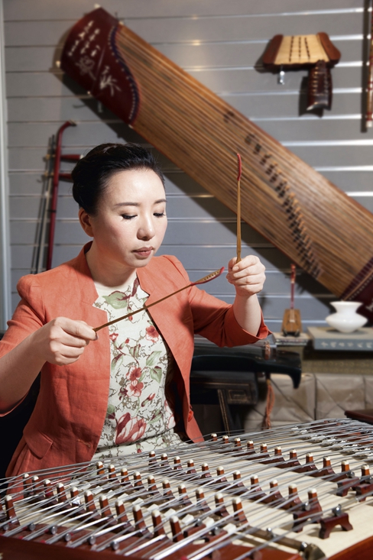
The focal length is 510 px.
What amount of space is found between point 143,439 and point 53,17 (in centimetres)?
288

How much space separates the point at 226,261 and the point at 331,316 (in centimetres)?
79

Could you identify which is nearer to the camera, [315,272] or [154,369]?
[154,369]

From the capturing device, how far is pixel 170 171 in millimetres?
3174

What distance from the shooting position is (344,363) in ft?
8.42

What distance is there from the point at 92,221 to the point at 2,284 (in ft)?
7.42

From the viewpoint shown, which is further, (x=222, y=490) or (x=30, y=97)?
(x=30, y=97)

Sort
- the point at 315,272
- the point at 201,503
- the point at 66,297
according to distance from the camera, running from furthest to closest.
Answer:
1. the point at 315,272
2. the point at 66,297
3. the point at 201,503

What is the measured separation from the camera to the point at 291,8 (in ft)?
9.90

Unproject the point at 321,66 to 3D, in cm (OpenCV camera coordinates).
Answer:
(76, -121, 289)

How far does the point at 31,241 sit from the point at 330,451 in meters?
2.69

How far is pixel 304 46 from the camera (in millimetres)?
2922

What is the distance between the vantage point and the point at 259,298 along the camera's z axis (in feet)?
10.3

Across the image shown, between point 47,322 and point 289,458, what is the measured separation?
2.14 ft

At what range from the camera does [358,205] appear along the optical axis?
2.81 m

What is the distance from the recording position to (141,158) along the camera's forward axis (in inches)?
49.1

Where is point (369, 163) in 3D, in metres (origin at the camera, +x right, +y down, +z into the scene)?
(1.09, -0.70, 3.05)

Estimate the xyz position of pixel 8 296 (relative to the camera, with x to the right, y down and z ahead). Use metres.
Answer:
(-1.17, 0.11, 3.35)

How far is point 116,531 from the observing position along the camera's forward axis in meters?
0.74

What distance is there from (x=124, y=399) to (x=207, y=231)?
2.01 meters

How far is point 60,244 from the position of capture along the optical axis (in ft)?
10.8

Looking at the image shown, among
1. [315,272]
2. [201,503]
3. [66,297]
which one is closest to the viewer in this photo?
[201,503]
